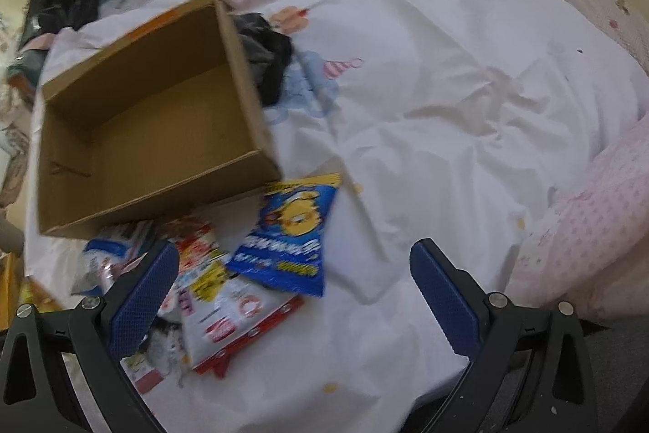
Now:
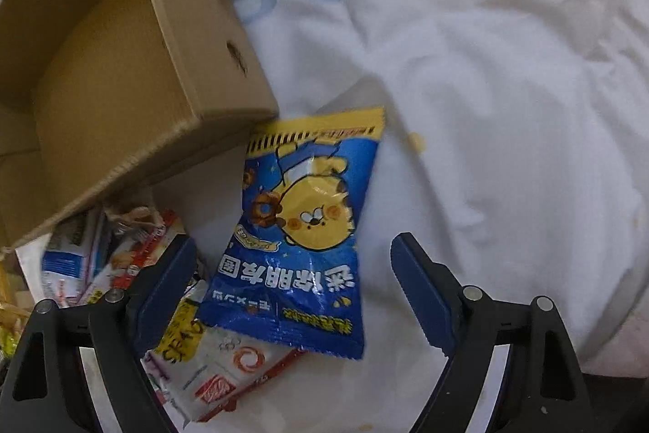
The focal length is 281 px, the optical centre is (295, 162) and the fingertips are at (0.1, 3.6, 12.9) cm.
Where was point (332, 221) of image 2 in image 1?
[309, 220]
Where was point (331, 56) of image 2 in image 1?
[315, 147]
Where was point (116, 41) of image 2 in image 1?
[183, 115]
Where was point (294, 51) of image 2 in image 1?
[295, 143]
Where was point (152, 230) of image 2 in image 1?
[195, 230]
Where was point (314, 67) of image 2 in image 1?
[305, 153]
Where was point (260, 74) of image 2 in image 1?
[276, 153]
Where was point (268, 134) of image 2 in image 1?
[276, 185]
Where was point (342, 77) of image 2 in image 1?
[320, 157]
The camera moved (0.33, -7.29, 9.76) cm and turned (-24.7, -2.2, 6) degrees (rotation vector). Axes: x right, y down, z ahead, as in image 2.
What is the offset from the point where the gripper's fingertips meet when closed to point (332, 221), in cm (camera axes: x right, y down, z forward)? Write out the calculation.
Same point in image 1: (309, 220)
Lens distortion: small
Corrected for the turn = (309, 220) rotated by (24.7, 2.2, -6) degrees = (320, 95)
Parallax in y = 95 - 221 = -126 px
Pixels from centre = 95 - 162 = -67 px
Depth = (focal length × move down - pixels from centre × move ahead) / parallax = (281 × (-7.29) - (-67) × 9.76) / (-126) = (-2048.49 - (-653.92)) / (-126) = -1394.57 / (-126) = 11.1 cm
Right of the camera = (x - centre x) × depth / focal length = (332 - 295) × 11.1 / 281 = 1.5 cm
Down from the camera = (y - centre y) × depth / focal length = (221 - 162) × 11.1 / 281 = 2.3 cm
Offset = (right, down, depth) - fingertips = (1.5, 2.3, 11.1) - (0.1, 3.6, 12.9) = (1.4, -1.3, -1.8) cm
Between the fingers? maybe
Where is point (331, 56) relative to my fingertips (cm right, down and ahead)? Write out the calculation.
Same point in image 1: (315, 147)
Lens distortion: too large to triangulate
Depth ≈ 14.5 cm
Right of the camera ≈ 2.0 cm
Down from the camera ≈ -5.8 cm
Offset = (right, down, depth) - fingertips = (2.0, -5.8, 14.5) - (0.1, 3.6, 12.9) = (1.9, -9.4, 1.6) cm
Between the fingers? no
